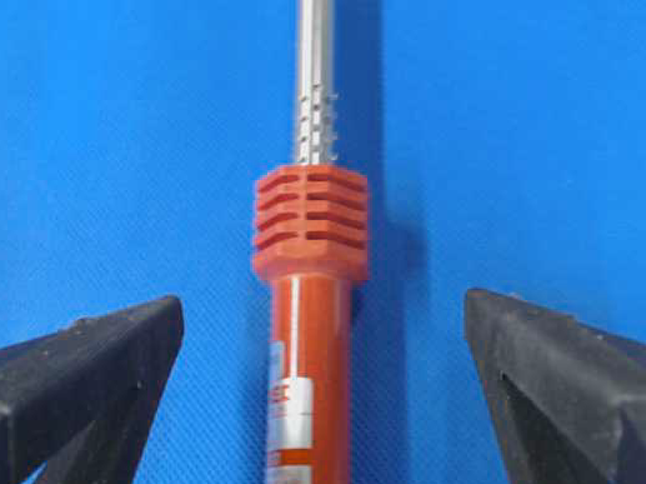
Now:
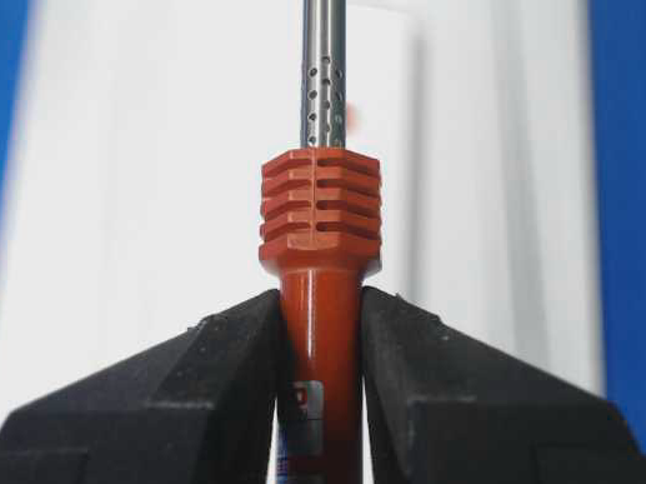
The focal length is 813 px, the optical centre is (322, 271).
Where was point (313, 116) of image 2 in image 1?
moved
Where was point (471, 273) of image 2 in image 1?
out of view
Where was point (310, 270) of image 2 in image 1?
moved
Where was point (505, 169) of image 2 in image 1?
out of view
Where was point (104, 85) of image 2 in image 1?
out of view
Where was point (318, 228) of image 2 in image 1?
moved
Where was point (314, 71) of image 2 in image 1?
moved
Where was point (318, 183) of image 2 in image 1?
moved
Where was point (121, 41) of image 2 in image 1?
out of view
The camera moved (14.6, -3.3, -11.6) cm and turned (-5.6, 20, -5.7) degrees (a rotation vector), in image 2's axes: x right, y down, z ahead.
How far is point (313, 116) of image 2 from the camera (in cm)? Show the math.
In image 1: it moved, so can't triangulate
Depth by eye: about 15.8 cm
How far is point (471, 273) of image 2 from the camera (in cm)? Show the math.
In image 1: out of view, so can't triangulate
Depth by eye: about 30.1 cm
